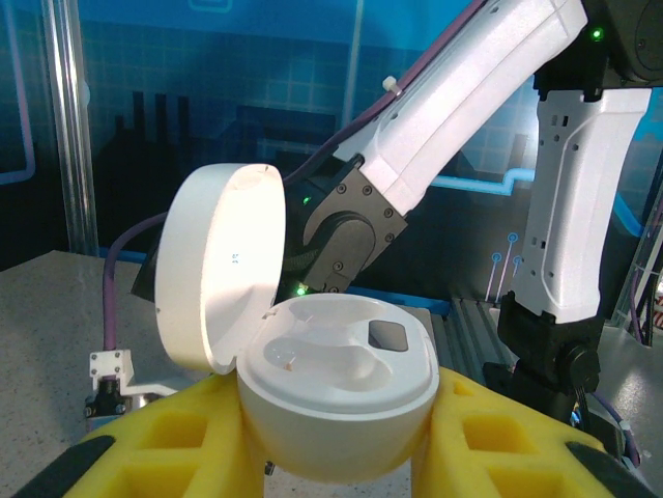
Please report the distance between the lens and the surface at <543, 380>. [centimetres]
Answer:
about 38 centimetres
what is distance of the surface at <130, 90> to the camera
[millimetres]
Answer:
about 713 millimetres
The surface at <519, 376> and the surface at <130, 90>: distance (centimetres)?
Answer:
about 75 centimetres
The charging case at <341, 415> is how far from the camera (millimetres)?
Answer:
about 69 millimetres
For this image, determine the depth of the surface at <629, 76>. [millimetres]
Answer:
about 278 millimetres
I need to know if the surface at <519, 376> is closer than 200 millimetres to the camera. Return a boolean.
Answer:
false
